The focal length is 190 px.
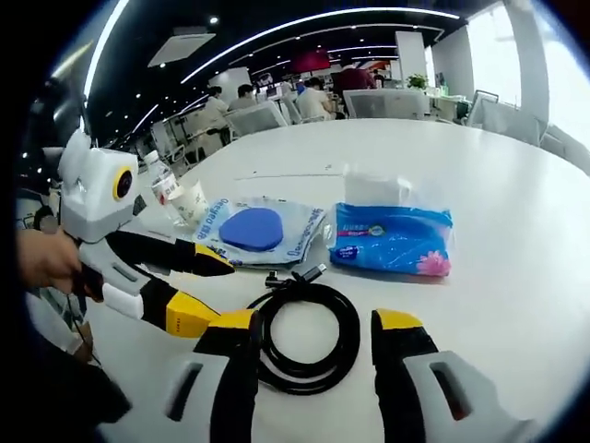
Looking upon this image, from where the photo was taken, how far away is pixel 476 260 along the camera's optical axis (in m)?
0.174

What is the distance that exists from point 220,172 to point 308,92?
208.3cm

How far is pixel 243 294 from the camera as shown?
0.698 feet

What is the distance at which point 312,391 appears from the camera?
0.387 ft

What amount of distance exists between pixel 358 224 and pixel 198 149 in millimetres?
4514

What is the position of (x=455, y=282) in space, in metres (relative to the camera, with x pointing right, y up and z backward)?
(0.158, -0.063, -0.164)

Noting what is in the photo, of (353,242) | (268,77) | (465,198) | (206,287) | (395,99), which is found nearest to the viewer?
(353,242)

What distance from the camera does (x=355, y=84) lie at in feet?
6.317

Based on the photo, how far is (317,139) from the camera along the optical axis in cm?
63.8

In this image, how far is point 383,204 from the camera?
0.198 m

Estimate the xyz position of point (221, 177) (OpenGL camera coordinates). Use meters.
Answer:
(-0.277, 0.146, -0.549)

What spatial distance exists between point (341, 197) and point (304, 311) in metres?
0.202

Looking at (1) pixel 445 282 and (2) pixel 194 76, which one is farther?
(2) pixel 194 76

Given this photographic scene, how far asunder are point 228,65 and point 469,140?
17.971 ft

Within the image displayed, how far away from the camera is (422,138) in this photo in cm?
50.7

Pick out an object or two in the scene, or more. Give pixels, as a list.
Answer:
- plain white round table [516, 240]

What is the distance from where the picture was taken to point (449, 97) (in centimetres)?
192.7

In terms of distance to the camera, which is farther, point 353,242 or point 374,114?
point 374,114
